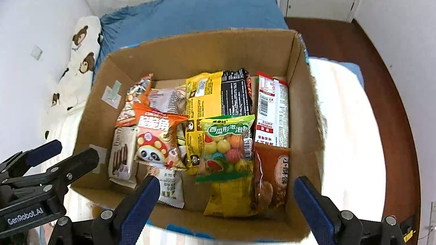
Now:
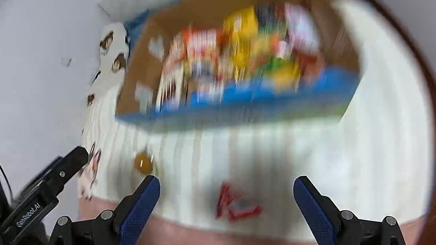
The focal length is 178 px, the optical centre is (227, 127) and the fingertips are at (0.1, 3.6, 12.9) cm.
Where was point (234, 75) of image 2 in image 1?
[185, 164]
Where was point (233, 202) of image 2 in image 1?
out of view
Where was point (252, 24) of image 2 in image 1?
[215, 100]
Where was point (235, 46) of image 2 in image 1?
[192, 123]
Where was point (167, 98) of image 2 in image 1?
[118, 168]
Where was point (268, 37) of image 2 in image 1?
[230, 127]
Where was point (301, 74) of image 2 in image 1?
[256, 184]
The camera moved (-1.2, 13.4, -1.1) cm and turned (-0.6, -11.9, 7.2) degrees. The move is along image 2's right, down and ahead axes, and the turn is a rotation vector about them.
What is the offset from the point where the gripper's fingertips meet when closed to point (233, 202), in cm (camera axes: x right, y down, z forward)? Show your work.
Same point in image 1: out of view, so can't triangulate
Depth by eye ≈ 24.8 cm
Right of the camera ≈ 0.9 cm
Down from the camera ≈ 11.1 cm
From the fingertips = (right, down, depth) - fingertips = (0.9, 11.1, 24.8) - (0.1, 3.6, 12.9) = (0.8, 7.5, 11.9) cm
Between the fingers? no
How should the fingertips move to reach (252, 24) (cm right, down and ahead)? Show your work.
Same point in image 1: (215, 100)
Lens distortion: too large to triangulate
Depth by eye ≈ 26.9 cm
Right of the camera ≈ 4.3 cm
Down from the camera ≈ -17.8 cm
From the fingertips = (right, down, depth) - fingertips = (4.3, -17.8, 26.9) - (0.1, 3.6, 12.9) = (4.2, -21.4, 14.0) cm
Between the fingers? no
